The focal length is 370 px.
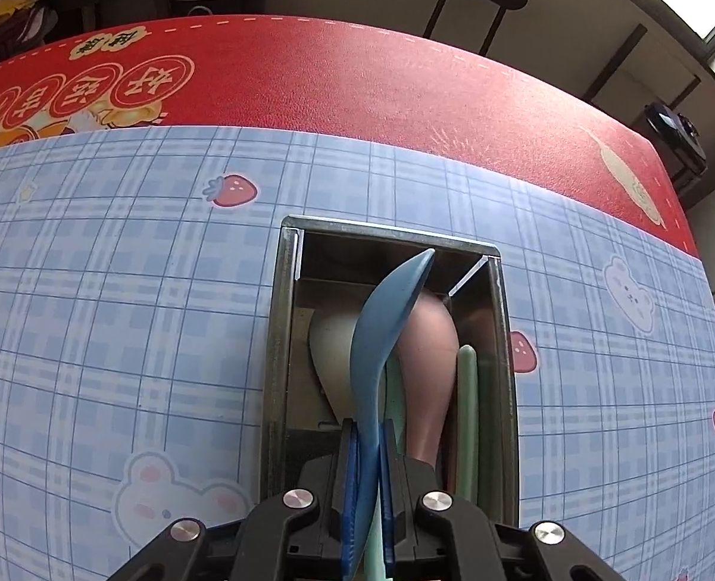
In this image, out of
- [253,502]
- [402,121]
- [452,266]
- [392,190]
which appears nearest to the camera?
[253,502]

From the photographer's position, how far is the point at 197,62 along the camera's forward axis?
0.248 metres

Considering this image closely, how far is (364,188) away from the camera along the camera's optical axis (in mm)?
212

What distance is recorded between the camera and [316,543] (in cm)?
6.5

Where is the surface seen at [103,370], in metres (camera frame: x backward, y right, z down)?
(-0.140, -0.121, 0.034)

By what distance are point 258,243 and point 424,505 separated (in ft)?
0.487

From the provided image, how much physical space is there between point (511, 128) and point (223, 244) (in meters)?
0.253

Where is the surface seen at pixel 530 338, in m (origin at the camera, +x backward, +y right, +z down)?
(-0.191, 0.099, 0.025)

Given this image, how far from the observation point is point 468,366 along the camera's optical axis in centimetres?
14.4

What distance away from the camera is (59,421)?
4.89 inches

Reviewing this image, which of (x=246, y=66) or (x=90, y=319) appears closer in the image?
(x=90, y=319)

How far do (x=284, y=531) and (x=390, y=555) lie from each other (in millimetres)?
24

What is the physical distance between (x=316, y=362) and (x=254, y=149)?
0.139 meters

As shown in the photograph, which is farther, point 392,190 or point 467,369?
point 392,190

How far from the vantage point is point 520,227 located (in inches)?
8.90

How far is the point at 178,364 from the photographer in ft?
0.492

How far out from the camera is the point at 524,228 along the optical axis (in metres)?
0.226

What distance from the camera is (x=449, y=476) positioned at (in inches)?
5.30

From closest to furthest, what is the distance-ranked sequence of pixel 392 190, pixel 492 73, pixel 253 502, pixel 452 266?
pixel 253 502 < pixel 452 266 < pixel 392 190 < pixel 492 73

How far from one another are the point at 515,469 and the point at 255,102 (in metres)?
0.268

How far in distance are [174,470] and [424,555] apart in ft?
0.388

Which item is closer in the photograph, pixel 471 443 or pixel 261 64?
pixel 471 443

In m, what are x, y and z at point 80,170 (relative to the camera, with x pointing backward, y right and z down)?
(-0.184, -0.183, -0.087)
